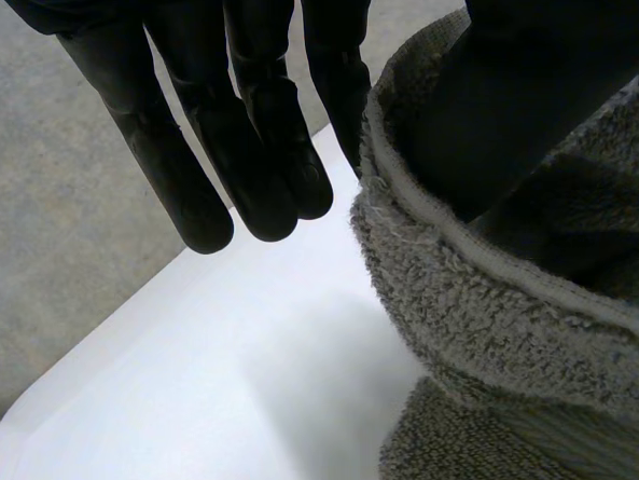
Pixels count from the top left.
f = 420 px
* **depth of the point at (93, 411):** 45.7 cm
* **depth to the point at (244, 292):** 45.6 cm
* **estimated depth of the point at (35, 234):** 56.9 cm
